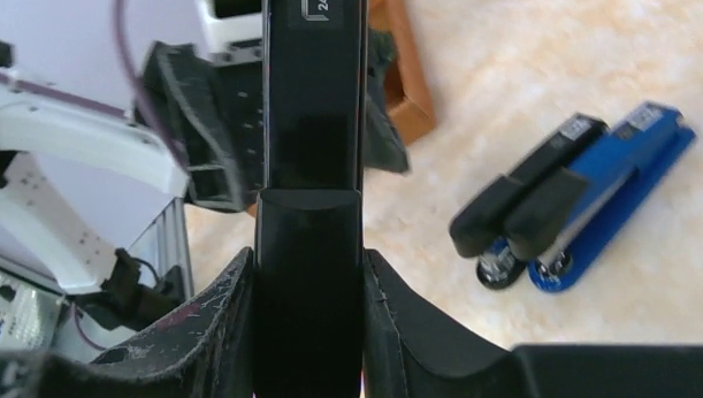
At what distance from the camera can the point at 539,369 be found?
0.124 feet

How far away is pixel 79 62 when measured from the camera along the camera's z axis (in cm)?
77.1

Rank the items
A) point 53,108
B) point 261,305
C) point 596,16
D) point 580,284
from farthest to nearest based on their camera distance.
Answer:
1. point 596,16
2. point 53,108
3. point 580,284
4. point 261,305

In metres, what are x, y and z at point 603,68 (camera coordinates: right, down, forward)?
(0.221, -0.115, 0.442)

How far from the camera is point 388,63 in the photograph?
1.884 ft

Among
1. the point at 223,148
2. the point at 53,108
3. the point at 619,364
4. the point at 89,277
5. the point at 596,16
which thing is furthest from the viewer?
the point at 89,277

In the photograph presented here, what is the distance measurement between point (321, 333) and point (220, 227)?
684 mm

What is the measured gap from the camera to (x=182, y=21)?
0.795 metres

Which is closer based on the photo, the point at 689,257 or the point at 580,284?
the point at 689,257

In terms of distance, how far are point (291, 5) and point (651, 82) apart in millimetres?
384

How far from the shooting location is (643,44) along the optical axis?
16.83 inches

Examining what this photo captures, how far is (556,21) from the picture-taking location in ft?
1.680

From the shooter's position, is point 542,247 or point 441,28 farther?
point 441,28

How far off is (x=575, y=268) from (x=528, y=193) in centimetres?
6.2

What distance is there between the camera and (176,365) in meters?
0.062

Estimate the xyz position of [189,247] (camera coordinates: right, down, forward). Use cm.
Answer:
(-26.7, 8.0, 80.8)

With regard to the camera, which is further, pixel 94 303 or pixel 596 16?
pixel 94 303

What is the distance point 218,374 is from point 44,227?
1.786ft

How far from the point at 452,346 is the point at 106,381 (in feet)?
0.171

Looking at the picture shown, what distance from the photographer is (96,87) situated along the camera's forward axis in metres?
0.797

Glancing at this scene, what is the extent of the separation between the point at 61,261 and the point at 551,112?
552 millimetres

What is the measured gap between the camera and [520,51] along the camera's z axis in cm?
52.5

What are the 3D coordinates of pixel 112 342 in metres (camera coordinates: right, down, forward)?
(-0.393, 0.235, 0.800)
